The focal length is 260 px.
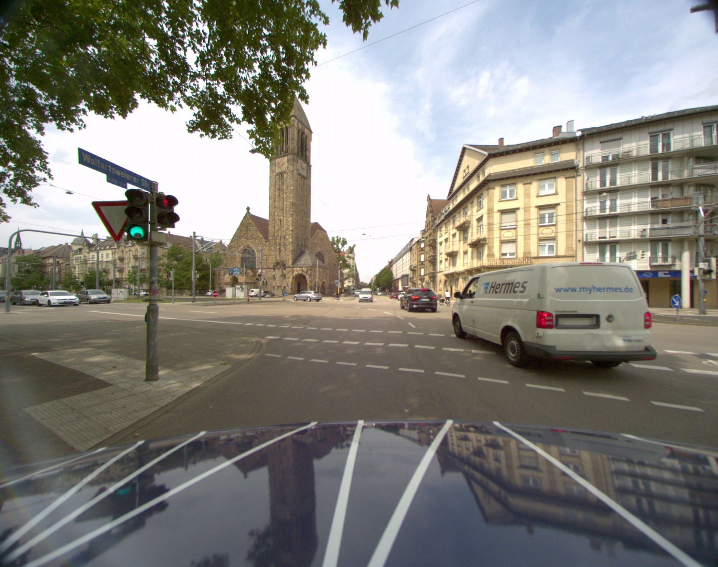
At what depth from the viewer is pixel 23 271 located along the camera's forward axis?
17708 mm

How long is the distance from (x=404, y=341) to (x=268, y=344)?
4376mm

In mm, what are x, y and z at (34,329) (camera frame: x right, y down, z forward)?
(-12396, 1777, 10111)

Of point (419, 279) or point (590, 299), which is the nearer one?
point (590, 299)

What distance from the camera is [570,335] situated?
376 cm

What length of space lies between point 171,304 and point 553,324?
30.9 metres

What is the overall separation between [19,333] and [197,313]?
376 inches

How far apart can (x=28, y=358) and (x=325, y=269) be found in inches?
2198

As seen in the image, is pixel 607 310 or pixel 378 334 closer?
pixel 607 310

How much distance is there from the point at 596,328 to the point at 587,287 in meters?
0.61

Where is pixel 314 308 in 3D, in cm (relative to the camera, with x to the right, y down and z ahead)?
(-364, 205, 2116)

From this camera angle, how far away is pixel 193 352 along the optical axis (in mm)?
6887

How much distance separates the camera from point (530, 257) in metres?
30.6

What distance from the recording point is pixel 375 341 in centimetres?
888

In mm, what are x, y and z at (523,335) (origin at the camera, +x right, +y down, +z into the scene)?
(2847, 907, 4515)

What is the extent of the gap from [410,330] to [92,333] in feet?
39.0

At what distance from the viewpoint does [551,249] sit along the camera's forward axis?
99.6ft

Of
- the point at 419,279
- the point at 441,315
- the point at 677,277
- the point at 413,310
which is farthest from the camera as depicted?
the point at 419,279

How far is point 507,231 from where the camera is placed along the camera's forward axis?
104 ft

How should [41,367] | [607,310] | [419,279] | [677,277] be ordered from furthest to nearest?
1. [419,279]
2. [677,277]
3. [41,367]
4. [607,310]

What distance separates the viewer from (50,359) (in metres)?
5.96

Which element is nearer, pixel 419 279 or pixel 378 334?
pixel 378 334

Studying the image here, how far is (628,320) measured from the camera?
3.76 metres
